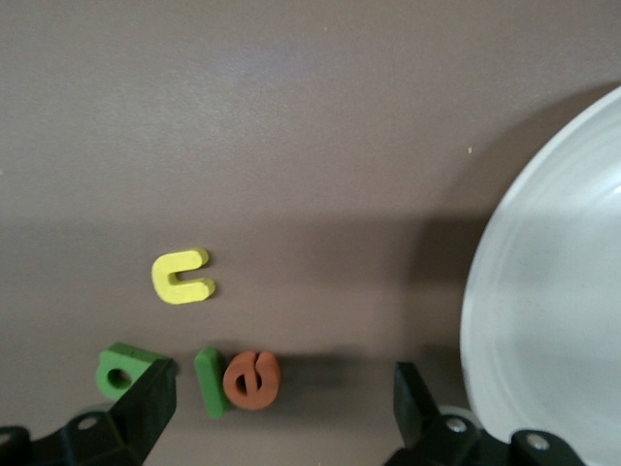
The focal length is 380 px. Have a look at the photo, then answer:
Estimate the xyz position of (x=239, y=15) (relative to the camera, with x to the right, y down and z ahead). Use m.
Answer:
(-0.031, -0.091, 0.155)

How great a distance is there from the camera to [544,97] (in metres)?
0.15

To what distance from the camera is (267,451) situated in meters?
0.18

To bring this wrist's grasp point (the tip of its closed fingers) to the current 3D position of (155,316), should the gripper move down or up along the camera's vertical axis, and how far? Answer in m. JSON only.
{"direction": "up", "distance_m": 0.021}

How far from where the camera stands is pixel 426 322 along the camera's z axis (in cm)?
16.6

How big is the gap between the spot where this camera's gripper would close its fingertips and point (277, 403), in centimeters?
2.6

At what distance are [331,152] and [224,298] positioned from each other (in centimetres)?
8.1

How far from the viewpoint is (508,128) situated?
15.3 cm

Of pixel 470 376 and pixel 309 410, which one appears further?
pixel 309 410

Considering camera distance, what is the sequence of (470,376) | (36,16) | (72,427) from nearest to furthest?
(72,427), (470,376), (36,16)

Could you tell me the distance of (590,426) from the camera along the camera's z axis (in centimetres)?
16.3

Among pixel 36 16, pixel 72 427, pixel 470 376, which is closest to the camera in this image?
pixel 72 427

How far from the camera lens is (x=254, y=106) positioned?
159mm

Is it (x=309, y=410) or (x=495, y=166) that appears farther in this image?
(x=309, y=410)

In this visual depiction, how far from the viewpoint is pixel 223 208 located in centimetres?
16.6

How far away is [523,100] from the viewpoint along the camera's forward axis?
151 mm

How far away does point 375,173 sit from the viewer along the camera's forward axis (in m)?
0.16

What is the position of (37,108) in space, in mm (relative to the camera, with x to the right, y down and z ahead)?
(-123, -56, 166)

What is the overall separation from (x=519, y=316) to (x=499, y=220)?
5.2 centimetres

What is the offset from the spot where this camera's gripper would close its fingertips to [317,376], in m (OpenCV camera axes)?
(0.013, 0.006, 0.011)

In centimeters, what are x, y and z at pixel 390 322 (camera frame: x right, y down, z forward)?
(3.5, 3.9, 16.8)

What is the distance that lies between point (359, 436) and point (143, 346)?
11.2cm

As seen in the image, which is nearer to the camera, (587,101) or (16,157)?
(587,101)

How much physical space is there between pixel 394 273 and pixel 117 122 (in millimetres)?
138

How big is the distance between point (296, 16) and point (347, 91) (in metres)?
0.04

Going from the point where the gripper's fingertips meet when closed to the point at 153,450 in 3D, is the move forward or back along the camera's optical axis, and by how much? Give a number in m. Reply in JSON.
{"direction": "forward", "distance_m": 0.023}

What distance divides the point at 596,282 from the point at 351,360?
0.357 feet
